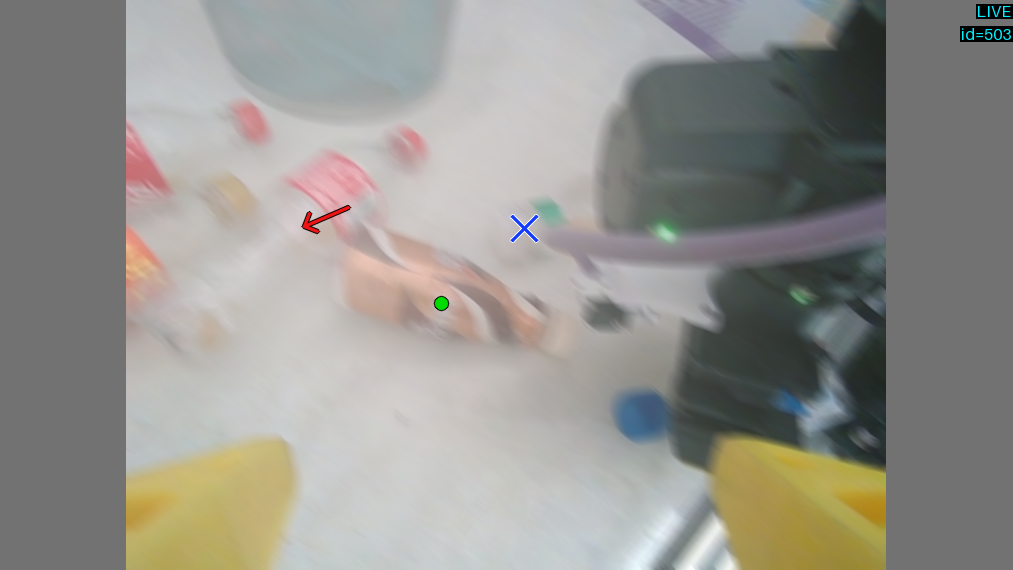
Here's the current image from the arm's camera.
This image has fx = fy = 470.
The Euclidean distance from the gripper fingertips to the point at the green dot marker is 20cm.
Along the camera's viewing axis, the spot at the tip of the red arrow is 30cm out.
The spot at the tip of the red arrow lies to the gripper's left.
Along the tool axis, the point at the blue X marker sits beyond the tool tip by 26cm.
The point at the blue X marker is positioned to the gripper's right.
